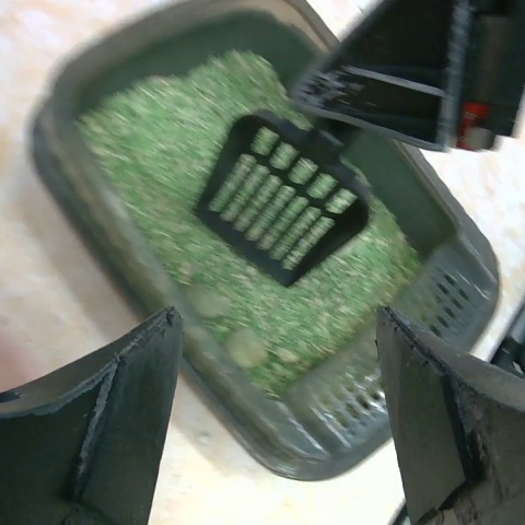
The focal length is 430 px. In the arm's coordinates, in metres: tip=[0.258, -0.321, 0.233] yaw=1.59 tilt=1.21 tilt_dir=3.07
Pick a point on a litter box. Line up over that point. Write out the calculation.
Litter box: pixel (308, 434)
Spot straight below the gripper: (235, 359)
Offset right in the picture ≈ 0.050 m
Offset up in the picture ≈ -0.046 m
Picture right, in the arm's axes = (cos(yaw), sin(yaw)) = (cos(1.59), sin(1.59)) = (-0.019, 1.000)
Picture up, in the arm's axes = (-sin(yaw), cos(yaw)) = (-1.000, -0.019)
Move = offset right × picture right + offset up × picture up = 0.050 × (-0.019, 1.000) + (-0.046) × (-1.000, -0.019) = (0.045, 0.051) m
Goal = tip + move = (0.258, -0.321) + (0.045, 0.051) = (0.303, -0.270) m
Length of the move = √(0.045² + 0.051²) = 0.068 m
Lined up to begin with (within 0.02 m)? 0.068 ≥ 0.02, so no
